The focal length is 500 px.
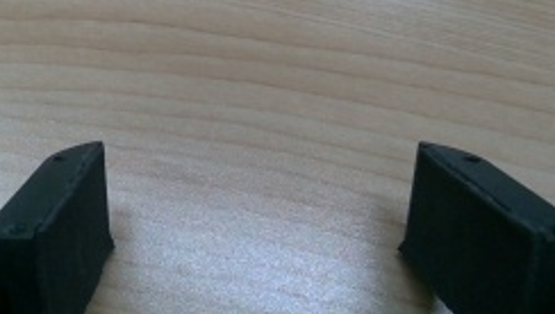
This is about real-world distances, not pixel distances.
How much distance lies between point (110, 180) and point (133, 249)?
0.017 meters

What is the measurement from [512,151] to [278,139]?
0.057 m

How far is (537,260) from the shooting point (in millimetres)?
67

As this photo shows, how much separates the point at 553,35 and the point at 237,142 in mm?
96

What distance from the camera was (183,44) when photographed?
0.134 meters

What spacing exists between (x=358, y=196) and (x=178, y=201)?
0.135ft

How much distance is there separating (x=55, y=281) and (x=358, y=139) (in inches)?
3.21

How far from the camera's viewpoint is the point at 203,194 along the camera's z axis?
113 mm

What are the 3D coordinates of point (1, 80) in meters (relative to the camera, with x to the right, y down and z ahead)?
(-0.073, -0.020, 0.122)

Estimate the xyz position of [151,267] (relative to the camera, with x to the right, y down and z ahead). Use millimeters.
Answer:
(-27, 24, 104)

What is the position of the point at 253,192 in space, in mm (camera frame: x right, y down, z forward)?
(-6, 8, 115)

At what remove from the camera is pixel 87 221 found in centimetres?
7.6

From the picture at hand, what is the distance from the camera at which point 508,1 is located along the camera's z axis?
0.153 meters

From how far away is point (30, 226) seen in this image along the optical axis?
0.060 metres

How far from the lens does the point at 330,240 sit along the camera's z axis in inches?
4.38

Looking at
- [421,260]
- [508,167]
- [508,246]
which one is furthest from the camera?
[508,167]

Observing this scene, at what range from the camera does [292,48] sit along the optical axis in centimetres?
13.7

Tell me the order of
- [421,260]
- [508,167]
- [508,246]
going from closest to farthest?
1. [508,246]
2. [421,260]
3. [508,167]

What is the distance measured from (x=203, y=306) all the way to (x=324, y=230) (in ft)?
0.102

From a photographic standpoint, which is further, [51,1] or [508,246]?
[51,1]

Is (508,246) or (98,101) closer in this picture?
(508,246)

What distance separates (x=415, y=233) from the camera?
10.6cm
